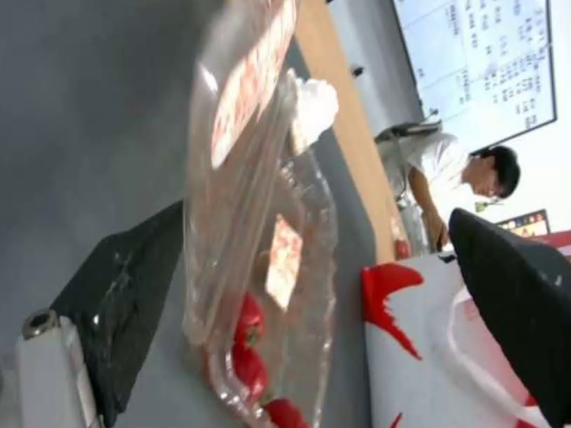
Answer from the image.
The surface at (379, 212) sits 0.689 meters from the camera.
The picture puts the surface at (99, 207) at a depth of 0.152 meters.
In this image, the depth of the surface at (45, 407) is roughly 0.061 meters.
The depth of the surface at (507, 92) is 2.830 meters.
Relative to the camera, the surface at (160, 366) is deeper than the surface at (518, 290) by 0.072 meters.
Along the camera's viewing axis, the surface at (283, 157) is 0.313 meters out.
